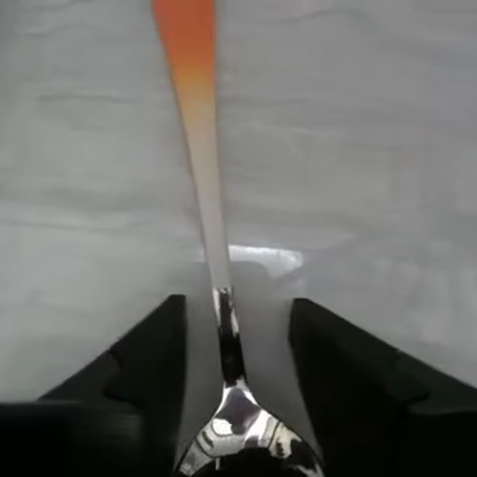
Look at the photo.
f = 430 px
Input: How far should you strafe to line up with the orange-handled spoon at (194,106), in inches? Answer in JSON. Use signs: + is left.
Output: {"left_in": 0.5}
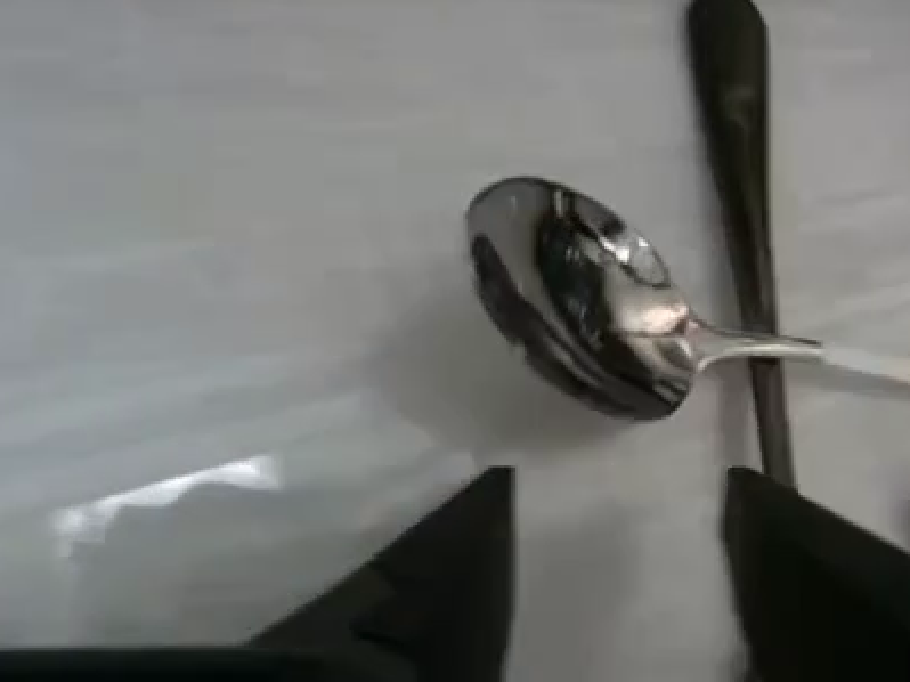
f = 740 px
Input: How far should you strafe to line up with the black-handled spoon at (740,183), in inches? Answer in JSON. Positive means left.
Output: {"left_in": -1.1}
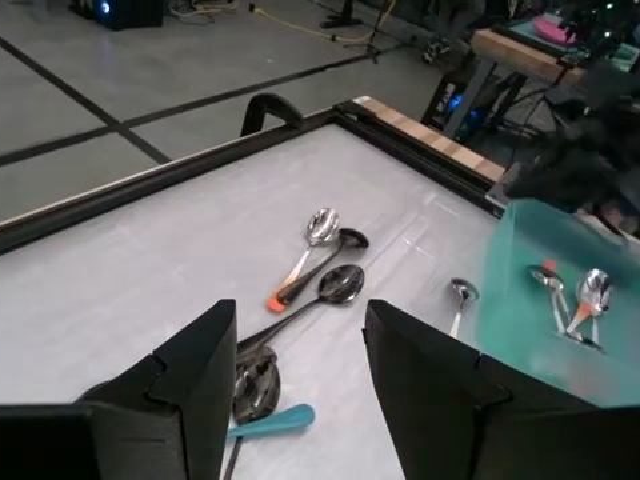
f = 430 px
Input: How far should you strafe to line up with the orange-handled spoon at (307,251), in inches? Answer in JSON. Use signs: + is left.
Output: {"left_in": -1.6}
